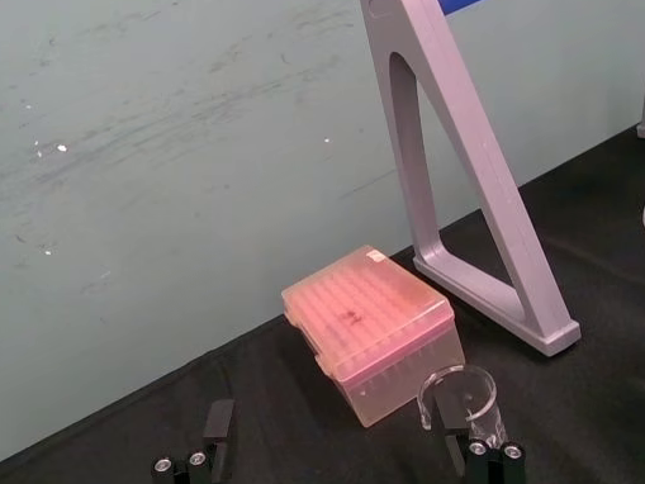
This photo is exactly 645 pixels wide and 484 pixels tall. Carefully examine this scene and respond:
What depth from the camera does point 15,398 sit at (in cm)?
68.1

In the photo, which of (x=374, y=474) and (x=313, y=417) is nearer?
(x=374, y=474)

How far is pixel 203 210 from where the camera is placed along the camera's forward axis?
673 mm

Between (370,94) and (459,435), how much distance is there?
60.2 centimetres

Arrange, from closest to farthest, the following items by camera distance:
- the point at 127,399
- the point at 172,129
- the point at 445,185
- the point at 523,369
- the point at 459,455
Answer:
the point at 459,455 < the point at 523,369 < the point at 127,399 < the point at 172,129 < the point at 445,185

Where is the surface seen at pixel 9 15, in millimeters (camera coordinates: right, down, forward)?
(-342, -247, 532)

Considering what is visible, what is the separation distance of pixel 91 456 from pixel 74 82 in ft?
1.370

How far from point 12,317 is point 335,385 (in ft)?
1.711

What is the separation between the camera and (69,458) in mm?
370

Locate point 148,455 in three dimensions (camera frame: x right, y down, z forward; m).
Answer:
(-0.119, 0.146, 0.347)

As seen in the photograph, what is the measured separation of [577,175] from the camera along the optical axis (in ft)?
1.384

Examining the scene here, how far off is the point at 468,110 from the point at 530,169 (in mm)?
626

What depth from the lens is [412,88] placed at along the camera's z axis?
0.309m

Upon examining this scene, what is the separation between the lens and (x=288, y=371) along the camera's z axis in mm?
369

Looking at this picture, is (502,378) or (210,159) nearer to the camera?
(502,378)

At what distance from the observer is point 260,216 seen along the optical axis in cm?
70.3

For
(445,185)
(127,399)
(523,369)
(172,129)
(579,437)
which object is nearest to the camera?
(579,437)

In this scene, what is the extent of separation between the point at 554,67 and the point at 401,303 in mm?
658

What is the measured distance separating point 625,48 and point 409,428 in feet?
2.652

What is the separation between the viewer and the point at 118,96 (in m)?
0.592

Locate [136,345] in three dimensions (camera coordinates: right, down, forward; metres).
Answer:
(-0.261, 0.145, 0.705)

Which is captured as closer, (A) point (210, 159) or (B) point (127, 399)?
(B) point (127, 399)

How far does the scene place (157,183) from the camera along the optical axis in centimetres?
64.1
